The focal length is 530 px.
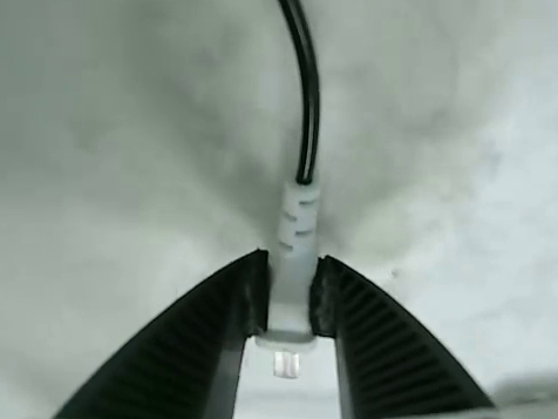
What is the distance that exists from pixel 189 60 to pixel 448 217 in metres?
0.064

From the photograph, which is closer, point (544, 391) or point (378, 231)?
point (378, 231)

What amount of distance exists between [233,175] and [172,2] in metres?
0.039

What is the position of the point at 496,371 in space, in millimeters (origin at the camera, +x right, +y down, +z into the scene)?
(63, 47, 153)

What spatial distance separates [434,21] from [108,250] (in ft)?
0.333

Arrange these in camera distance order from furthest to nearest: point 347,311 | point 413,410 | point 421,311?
point 421,311 → point 347,311 → point 413,410

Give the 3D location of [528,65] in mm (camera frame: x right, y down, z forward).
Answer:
(43, -25, 91)

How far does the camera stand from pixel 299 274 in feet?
0.405

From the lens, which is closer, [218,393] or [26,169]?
[218,393]

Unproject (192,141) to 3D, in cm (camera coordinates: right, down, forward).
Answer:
(-1.9, -1.5, 11.5)

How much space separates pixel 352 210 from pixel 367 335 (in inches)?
1.18

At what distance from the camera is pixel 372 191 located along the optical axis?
0.116m

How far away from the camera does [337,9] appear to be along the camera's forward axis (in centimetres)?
9.0

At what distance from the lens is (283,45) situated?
96 millimetres

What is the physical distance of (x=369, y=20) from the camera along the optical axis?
9.0 centimetres

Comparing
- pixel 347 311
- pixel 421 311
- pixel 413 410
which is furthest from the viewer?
pixel 421 311

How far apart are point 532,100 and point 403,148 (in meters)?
0.025

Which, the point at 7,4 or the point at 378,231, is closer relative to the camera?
the point at 7,4

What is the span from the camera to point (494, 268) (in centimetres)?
12.5

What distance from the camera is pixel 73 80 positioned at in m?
0.110

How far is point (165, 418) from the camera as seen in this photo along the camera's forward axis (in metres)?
0.084

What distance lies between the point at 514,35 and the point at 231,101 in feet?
0.174

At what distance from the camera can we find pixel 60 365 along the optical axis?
19.5cm
